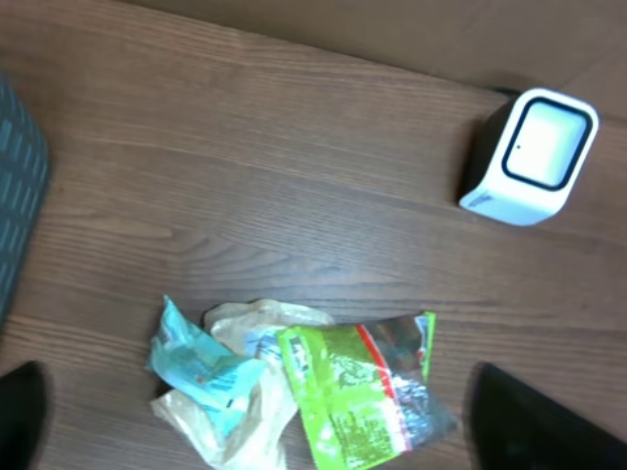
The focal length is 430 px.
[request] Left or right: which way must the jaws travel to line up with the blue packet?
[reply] left
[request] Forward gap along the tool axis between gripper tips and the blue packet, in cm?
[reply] about 20.9 centimetres
